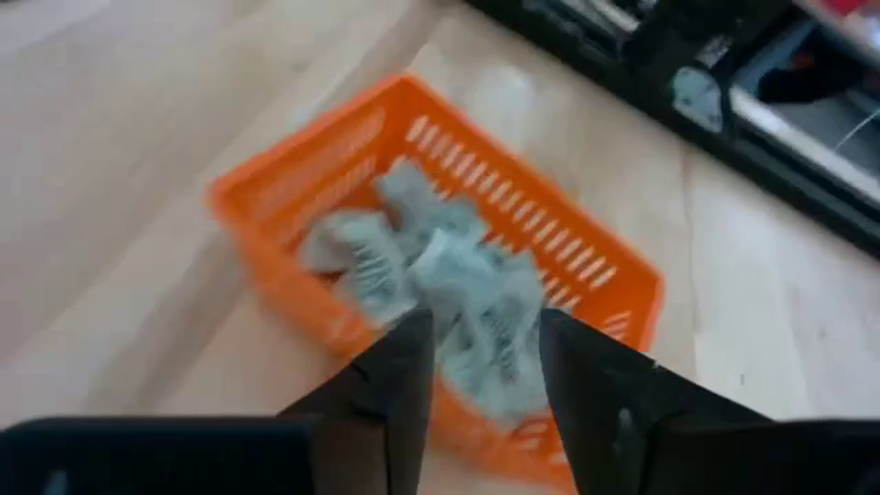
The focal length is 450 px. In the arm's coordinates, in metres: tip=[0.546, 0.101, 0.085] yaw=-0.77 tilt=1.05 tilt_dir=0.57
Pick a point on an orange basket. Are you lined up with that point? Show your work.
Orange basket: at (307, 179)
Spot straight below the gripper: (387, 420)
Error right in the image ≈ -0.051 m
Error up in the image ≈ 0.070 m
Image right, in the arm's axes = (cos(yaw), sin(yaw)) = (cos(-0.77), sin(-0.77)) = (0.718, -0.696)
Image up, in the arm's axes = (-sin(yaw), cos(yaw)) = (0.696, 0.718)
Move = error right · image right + error up · image up = -0.051 · (0.718, -0.696) + 0.070 · (0.696, 0.718) = (0.012, 0.086) m
Goal = tip + move = (0.546, 0.101) + (0.012, 0.086) = (0.558, 0.187) m
Length of the move = √(0.012² + 0.086²) = 0.087 m
Lined up (within 0.02 m)? 0.087 ≥ 0.02, so no
